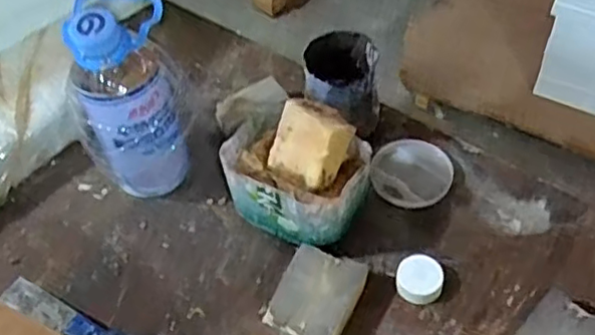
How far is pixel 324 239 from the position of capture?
0.473m

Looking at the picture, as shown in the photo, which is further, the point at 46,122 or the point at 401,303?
the point at 46,122

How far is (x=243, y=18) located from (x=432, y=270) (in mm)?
1433

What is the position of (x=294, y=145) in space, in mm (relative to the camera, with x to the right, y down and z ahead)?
(-2, -15, 464)

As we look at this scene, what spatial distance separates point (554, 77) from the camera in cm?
141.4

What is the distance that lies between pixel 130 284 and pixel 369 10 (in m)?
1.551

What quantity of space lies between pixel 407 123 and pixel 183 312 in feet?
0.819

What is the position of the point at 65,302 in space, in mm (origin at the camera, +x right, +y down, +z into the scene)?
(-172, 100, 486)

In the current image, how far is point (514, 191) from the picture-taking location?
527 mm

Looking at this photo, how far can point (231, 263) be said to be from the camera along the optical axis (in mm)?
504

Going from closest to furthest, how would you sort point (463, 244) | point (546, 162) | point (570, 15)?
1. point (463, 244)
2. point (570, 15)
3. point (546, 162)

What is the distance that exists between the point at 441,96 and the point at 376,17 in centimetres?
46.5

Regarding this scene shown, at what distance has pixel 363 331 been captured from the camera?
462 millimetres

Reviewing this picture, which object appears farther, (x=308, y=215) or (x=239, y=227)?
(x=239, y=227)

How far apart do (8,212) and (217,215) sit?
0.175 meters

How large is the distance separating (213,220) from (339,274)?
0.400ft

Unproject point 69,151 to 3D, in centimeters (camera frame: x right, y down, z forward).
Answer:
(-19.9, -1.4, 57.4)

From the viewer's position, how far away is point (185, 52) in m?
0.694

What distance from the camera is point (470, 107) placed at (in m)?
1.529

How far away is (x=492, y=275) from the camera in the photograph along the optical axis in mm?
486

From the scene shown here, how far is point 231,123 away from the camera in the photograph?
22.43 inches

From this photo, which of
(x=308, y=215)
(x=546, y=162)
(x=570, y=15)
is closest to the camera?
(x=308, y=215)

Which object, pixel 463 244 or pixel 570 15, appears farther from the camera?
pixel 570 15
